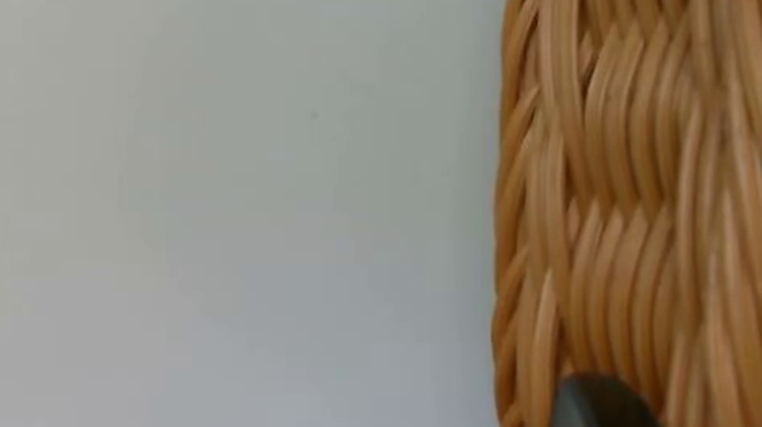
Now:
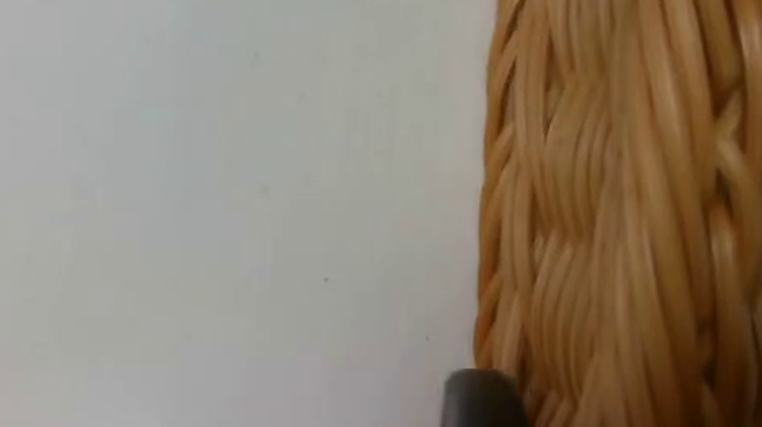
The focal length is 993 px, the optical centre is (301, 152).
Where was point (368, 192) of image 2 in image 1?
out of view
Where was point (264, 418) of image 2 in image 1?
[224, 75]
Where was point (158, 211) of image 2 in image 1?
out of view
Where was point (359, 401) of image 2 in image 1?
[282, 82]
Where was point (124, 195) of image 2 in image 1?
out of view
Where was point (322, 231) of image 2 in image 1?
out of view
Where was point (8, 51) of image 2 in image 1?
out of view
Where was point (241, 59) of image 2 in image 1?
out of view
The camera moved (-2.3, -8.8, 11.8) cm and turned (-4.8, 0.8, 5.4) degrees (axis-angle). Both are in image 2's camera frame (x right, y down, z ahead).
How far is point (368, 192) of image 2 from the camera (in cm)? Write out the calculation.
Same point in image 1: out of view, so can't triangulate
Depth by eye ≈ 17.5 cm
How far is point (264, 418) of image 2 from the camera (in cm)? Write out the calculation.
Same point in image 1: (224, 75)
Lens distortion: small
Without the rotation = (224, 75) rotated by (4.8, -0.8, -5.4) degrees = (198, -1)
Parallax in y = -1 − 418 = -419 px
Pixels from centre = -1 − 152 = -153 px
Depth = (focal length × move down − pixels from centre × move ahead) ÷ parallax = (993 × (-8.8) − (-153) × 11.8) ÷ (-419) = (-8738.4 − (-1805.4)) ÷ (-419) = -6933 ÷ (-419) = 16.5 cm
